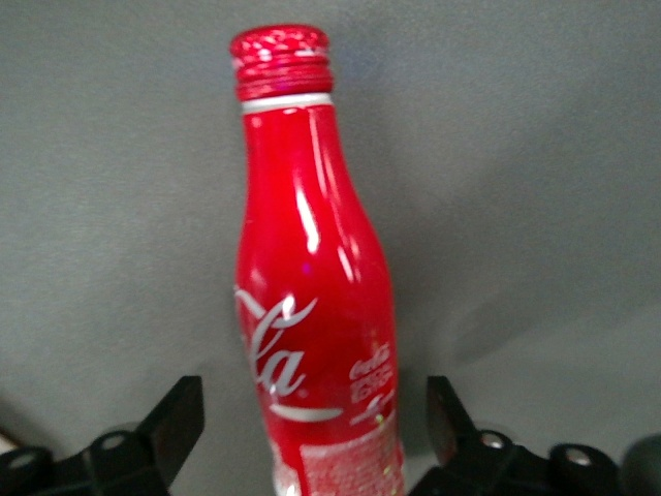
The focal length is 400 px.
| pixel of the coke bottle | (310, 300) |
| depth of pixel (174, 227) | 15.5 cm. |
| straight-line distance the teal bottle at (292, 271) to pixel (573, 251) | No teal bottle visible. |
